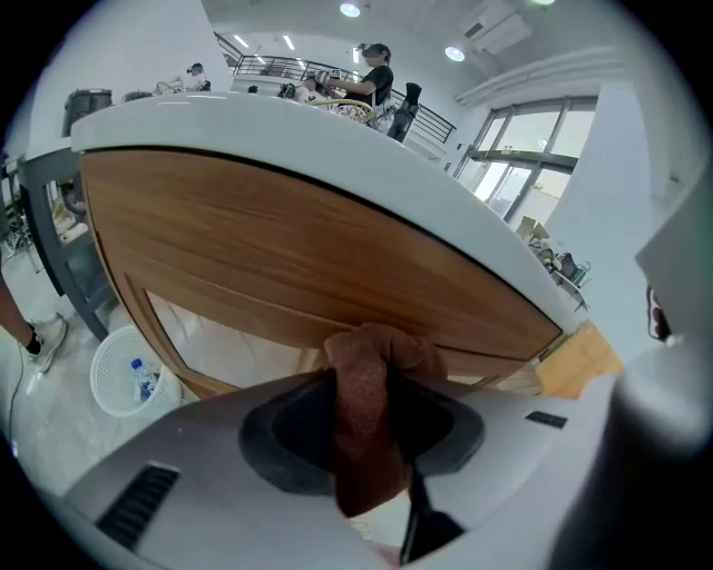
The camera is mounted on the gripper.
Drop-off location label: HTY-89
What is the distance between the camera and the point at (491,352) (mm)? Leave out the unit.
142
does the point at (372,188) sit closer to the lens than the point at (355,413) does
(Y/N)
Y.
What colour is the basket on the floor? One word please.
White
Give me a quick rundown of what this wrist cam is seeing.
The gripper is holding something brown and soft-looking in front of a wooden cabinet with a white countertop. A basket with a plastic bottle in it sits on the floor to the left. Behind the counter there's a person in a dark top, with railings and large windows further back.
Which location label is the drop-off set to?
The drop-off location label is HTY-89.
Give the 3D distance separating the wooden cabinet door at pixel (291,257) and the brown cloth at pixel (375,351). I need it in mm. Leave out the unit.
69
